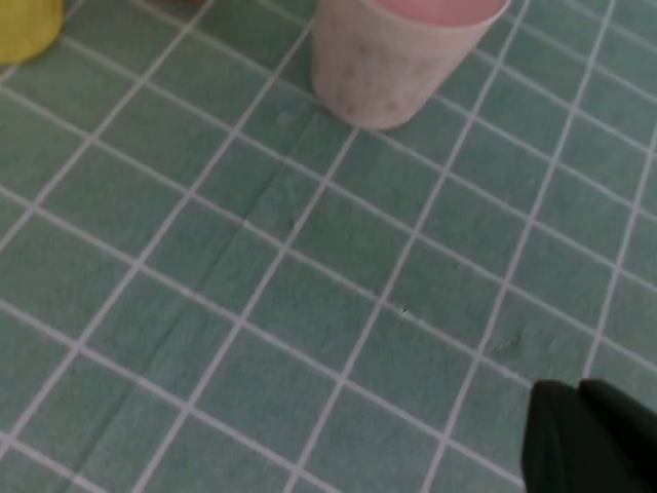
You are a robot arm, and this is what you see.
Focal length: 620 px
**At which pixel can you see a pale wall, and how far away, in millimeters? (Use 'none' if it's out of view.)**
none

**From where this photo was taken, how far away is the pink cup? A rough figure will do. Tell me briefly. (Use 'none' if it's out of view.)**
245 millimeters.

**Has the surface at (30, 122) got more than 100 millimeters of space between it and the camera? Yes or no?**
Yes

